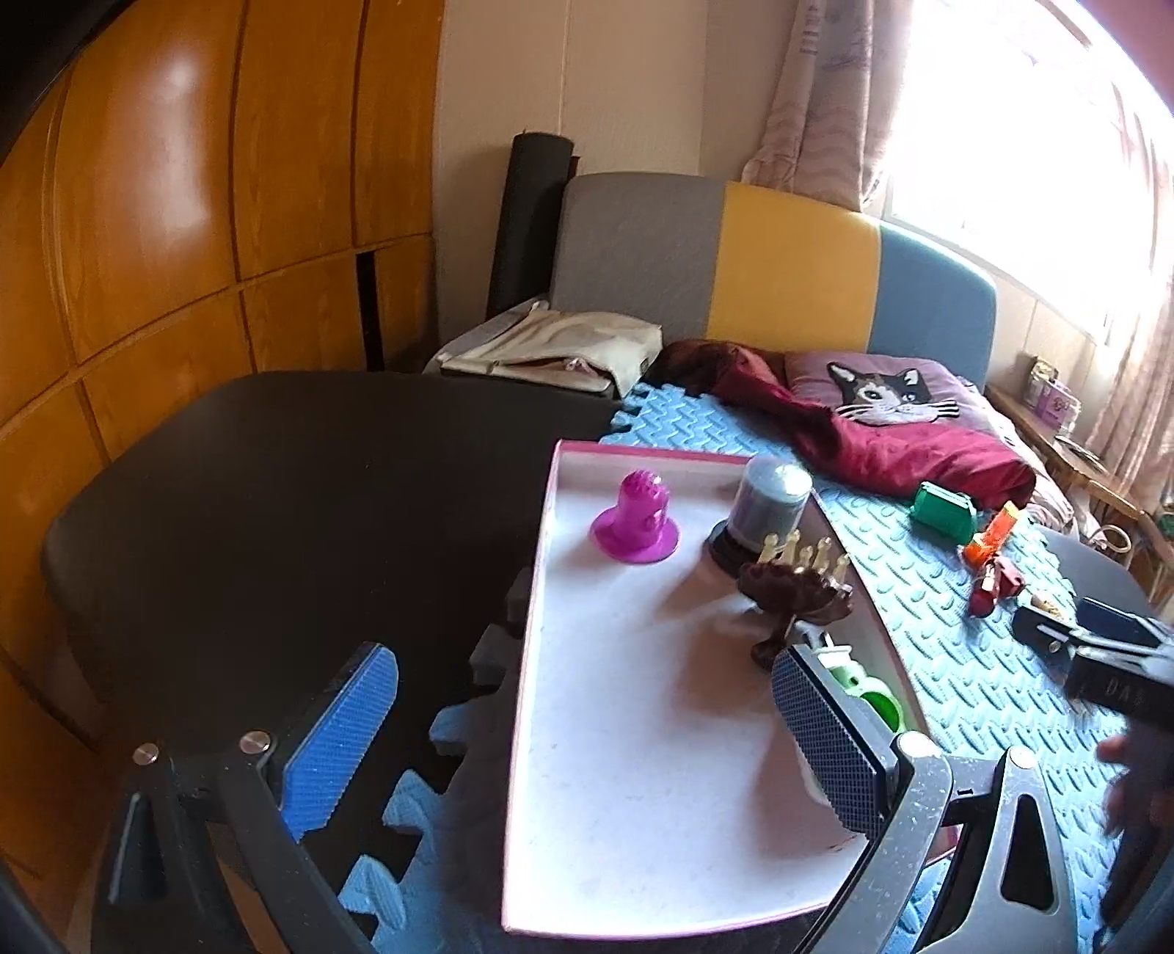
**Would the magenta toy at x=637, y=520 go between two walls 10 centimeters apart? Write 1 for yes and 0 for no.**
1

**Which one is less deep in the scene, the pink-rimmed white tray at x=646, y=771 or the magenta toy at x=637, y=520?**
the pink-rimmed white tray

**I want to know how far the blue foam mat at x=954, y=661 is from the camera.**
It's about 21.1 centimeters away.

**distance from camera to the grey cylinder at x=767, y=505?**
Close to 24.0 centimeters.

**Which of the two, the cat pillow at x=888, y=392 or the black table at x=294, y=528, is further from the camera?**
The cat pillow is further away.

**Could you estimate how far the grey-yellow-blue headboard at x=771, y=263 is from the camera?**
The grey-yellow-blue headboard at x=771, y=263 sits about 80.9 centimeters away.

